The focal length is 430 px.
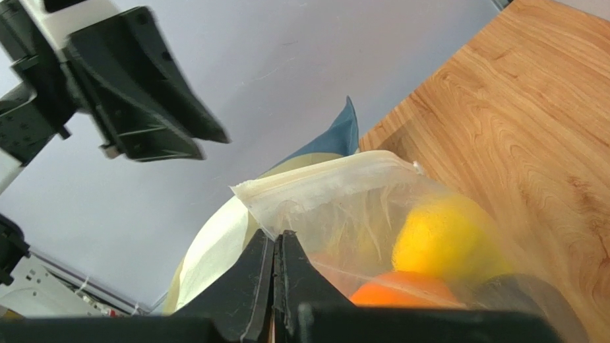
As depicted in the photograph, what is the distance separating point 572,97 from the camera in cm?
44.7

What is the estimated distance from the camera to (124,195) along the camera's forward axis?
0.849m

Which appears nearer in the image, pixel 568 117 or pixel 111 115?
pixel 111 115

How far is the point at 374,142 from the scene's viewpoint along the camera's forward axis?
0.696 meters

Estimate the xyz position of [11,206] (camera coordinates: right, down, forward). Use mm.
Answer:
(-615, 74, 838)

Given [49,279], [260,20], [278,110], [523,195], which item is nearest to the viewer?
[523,195]

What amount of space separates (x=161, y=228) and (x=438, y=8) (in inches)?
26.75

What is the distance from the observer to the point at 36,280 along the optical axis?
55.2cm

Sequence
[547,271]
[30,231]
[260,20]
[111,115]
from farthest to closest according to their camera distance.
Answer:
[30,231] > [260,20] > [547,271] > [111,115]

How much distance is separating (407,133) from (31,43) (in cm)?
48.4

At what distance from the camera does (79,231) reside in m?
0.892

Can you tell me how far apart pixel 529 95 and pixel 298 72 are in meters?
0.371

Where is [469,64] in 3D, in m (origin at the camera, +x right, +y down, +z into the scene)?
(0.231, -0.151, 0.624)

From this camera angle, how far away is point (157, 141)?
11.92 inches

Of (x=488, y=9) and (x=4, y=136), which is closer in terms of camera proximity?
(x=4, y=136)

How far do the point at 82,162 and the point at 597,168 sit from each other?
0.803m

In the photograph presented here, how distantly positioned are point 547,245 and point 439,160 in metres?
0.194

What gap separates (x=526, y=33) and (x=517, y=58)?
1.69 inches

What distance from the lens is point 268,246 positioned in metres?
0.121

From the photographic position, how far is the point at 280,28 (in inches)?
27.51

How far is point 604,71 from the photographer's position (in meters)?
0.437

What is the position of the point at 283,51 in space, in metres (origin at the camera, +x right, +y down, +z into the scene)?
(-0.037, -0.201, 0.720)
